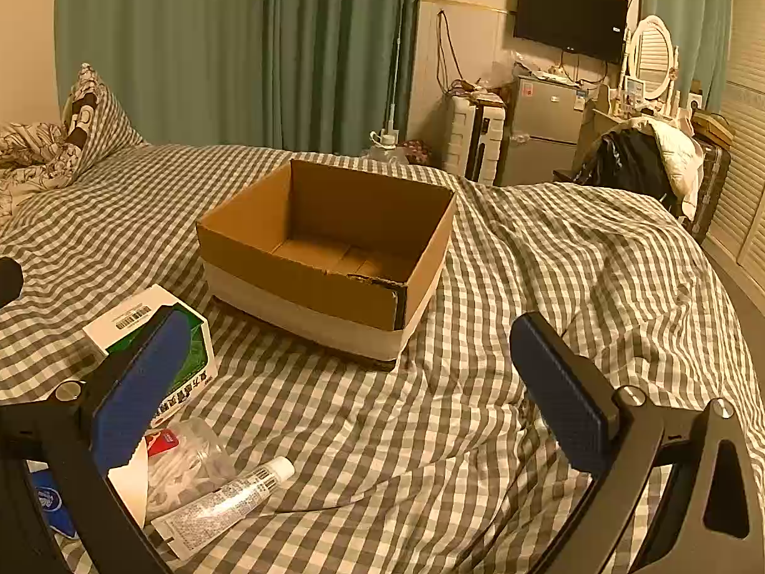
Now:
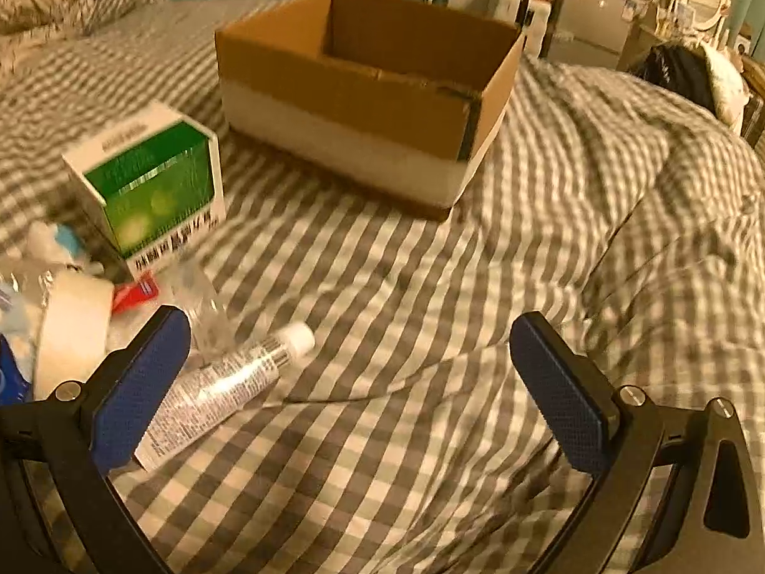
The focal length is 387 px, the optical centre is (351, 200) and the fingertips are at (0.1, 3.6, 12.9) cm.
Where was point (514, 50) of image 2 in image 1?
[445, 223]
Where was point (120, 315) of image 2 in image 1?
[153, 458]
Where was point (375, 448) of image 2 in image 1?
[342, 540]
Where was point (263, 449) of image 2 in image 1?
[263, 543]
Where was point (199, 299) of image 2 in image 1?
[206, 443]
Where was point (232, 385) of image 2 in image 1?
[237, 502]
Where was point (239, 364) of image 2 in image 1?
[240, 488]
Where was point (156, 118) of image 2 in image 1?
[156, 299]
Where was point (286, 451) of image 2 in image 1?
[279, 543]
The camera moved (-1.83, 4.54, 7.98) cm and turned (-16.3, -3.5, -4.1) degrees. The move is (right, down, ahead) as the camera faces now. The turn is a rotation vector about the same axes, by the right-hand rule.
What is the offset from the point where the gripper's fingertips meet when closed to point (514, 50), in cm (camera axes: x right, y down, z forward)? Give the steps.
Same point in image 1: (445, 223)
Lens distortion: too large to triangulate
Estimated depth ≈ 28.2 cm
Right of the camera ≈ 13.5 cm
Down from the camera ≈ -12.4 cm
Offset = (right, down, depth) - fingertips = (13.5, -12.4, 28.2) - (0.1, 3.6, 12.9) = (13.4, -16.0, 15.3) cm
Between the fingers? no
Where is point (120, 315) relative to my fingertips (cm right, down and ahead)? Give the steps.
Same point in image 1: (153, 458)
Lens distortion: too large to triangulate
Estimated depth ≈ 15.2 cm
Right of the camera ≈ -10.9 cm
Down from the camera ≈ 5.4 cm
Offset = (right, down, depth) - fingertips = (-10.9, 5.4, 15.2) - (0.1, 3.6, 12.9) = (-11.0, 1.8, 2.3) cm
Between the fingers? no
